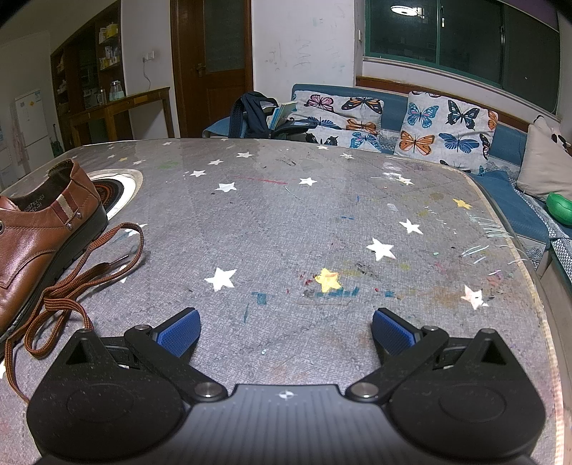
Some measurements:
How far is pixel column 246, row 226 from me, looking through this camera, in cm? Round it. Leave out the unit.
23

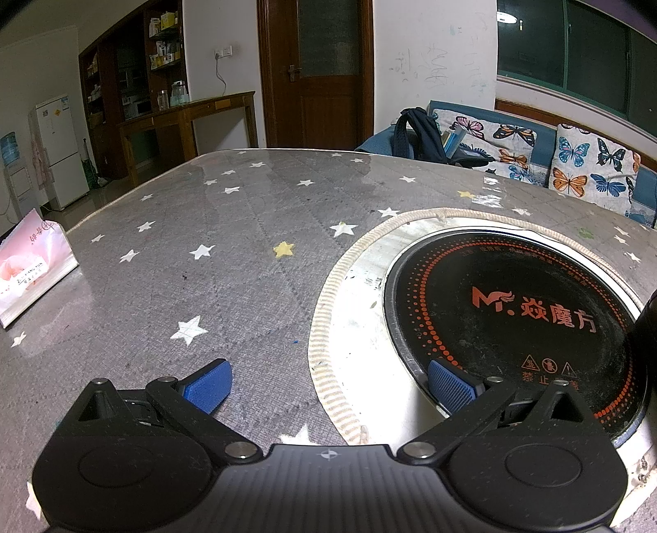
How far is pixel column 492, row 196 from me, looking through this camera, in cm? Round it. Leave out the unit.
34

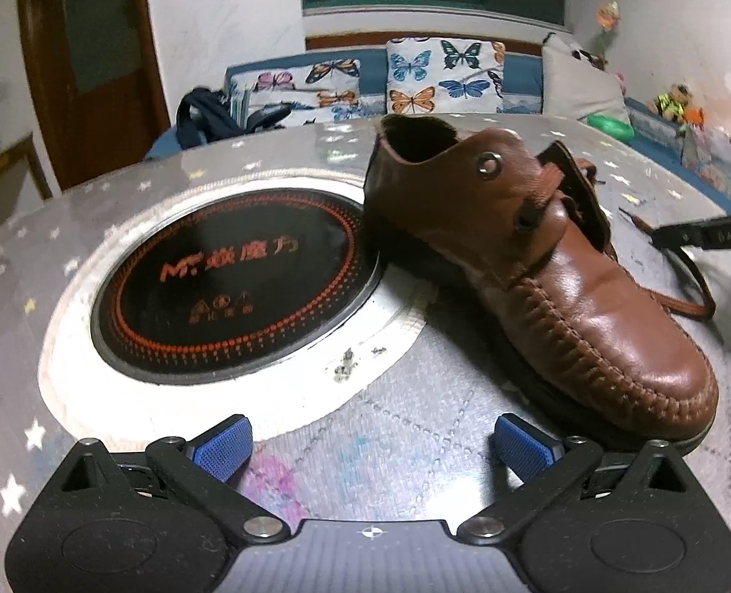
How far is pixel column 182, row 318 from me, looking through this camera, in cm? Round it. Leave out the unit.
22

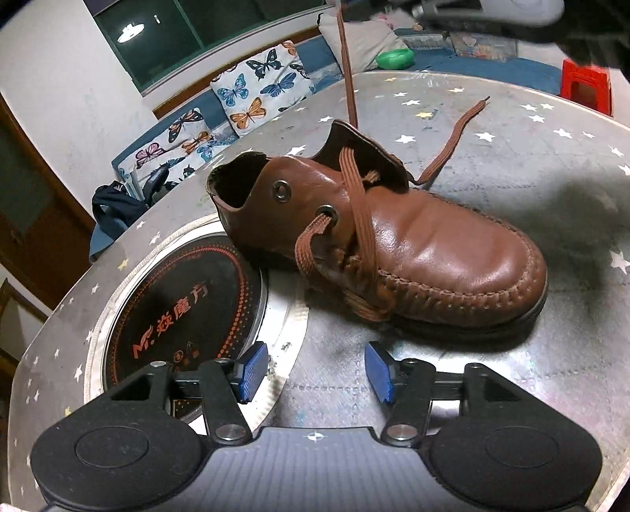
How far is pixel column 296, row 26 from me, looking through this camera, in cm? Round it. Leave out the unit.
190

